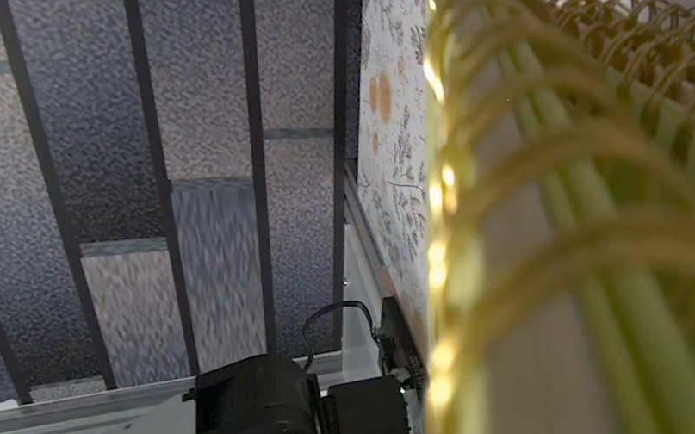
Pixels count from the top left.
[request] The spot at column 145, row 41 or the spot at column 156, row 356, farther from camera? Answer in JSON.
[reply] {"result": "spot at column 156, row 356"}
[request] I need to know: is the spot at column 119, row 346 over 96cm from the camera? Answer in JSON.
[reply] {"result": false}
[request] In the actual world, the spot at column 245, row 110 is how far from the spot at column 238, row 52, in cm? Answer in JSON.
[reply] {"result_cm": 5.5}
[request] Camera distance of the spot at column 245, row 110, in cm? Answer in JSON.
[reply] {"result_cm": 62.8}
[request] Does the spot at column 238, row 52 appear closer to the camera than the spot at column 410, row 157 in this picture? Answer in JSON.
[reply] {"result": false}
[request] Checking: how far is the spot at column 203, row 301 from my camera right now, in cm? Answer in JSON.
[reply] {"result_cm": 74.1}
